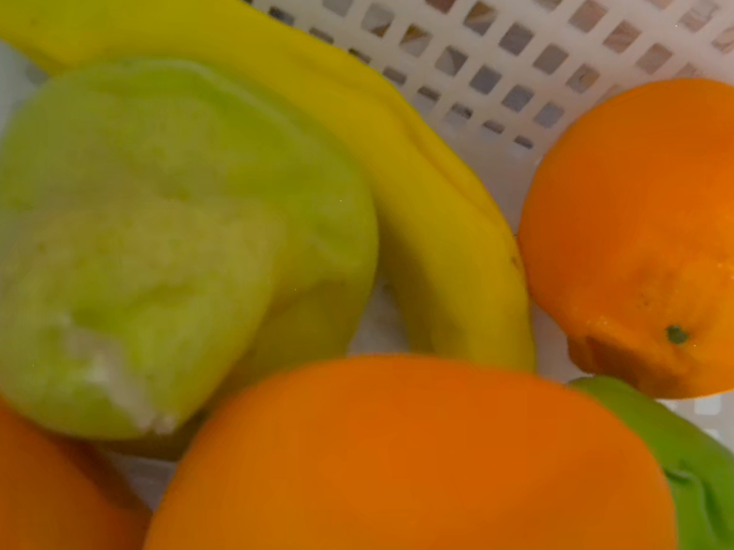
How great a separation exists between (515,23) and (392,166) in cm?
5.4

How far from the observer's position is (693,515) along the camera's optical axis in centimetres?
11.3

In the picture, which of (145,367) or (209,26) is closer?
(145,367)

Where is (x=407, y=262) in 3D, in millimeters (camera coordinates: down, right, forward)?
(-3, 10, 145)

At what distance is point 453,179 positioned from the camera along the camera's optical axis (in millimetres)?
143

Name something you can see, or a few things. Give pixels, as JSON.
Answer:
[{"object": "orange", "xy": [393, 528]}]

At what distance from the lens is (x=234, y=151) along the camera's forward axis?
10.2cm

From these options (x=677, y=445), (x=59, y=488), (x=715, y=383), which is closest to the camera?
(x=59, y=488)

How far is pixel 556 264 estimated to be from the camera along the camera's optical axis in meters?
0.145

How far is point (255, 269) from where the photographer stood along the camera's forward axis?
89 millimetres

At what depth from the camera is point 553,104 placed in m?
0.174

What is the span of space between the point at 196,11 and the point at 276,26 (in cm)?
1.6

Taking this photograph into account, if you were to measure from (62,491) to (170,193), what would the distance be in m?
0.045

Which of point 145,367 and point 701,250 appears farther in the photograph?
point 701,250

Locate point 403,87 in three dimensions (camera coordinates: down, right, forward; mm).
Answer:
(-47, 11, 170)

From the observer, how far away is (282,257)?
0.096 meters

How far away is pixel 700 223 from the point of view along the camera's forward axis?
5.01 inches

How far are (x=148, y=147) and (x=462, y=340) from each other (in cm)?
7.9
